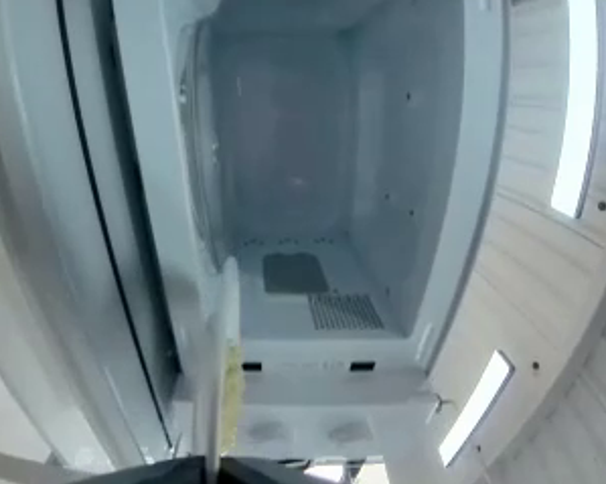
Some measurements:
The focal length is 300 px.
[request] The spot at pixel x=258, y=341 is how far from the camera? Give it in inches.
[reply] 9.5 inches
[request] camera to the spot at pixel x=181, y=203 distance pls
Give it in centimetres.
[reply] 20.4 centimetres
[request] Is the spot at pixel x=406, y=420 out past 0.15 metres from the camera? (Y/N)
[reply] Y
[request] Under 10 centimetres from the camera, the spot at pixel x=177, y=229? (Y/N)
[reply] N
